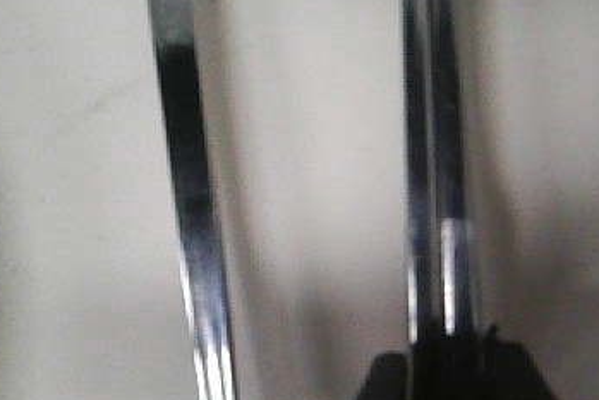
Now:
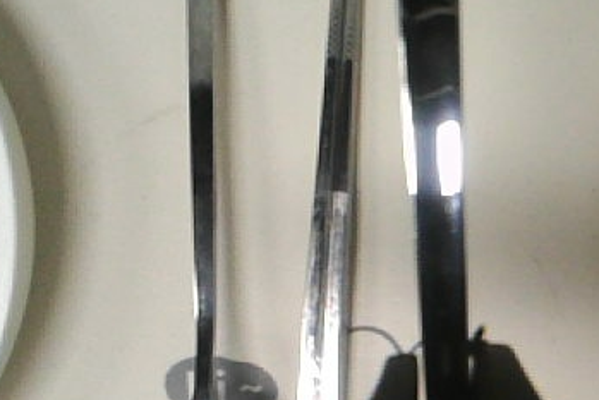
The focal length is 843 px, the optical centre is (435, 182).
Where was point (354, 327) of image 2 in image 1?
out of view
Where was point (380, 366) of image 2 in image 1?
out of view
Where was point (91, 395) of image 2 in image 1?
out of view
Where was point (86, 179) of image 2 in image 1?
[2, 216]
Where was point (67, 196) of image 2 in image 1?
out of view
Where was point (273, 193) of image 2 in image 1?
[317, 216]
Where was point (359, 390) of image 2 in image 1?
out of view
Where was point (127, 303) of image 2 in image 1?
out of view
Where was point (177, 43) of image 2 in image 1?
out of view
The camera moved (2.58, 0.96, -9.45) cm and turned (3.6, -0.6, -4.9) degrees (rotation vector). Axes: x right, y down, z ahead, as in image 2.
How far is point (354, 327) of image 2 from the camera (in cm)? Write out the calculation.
Match in image 1: out of view, so can't triangulate
Depth ~ 22.7 cm
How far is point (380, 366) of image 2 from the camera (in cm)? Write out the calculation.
Match in image 1: out of view, so can't triangulate
Depth ~ 22.6 cm
